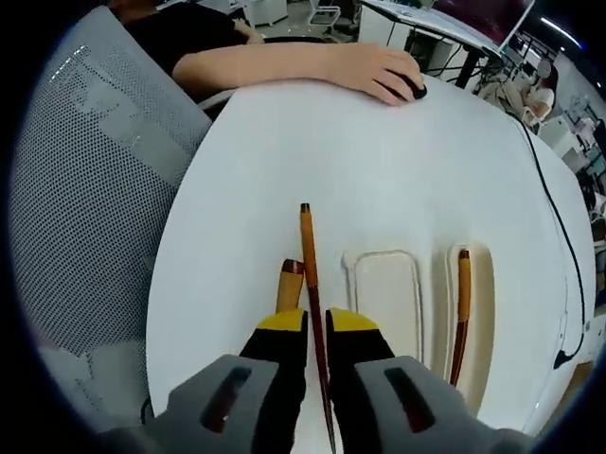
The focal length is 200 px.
the surface at <208, 276> z distance from camera ... 13.8 cm.
the surface at <227, 342> z-depth ... 11.8 cm.
range to the surface at <192, 80> ... 21.4 cm.
the surface at <337, 63> to the surface at <208, 276> straight line ... 27.7 cm.
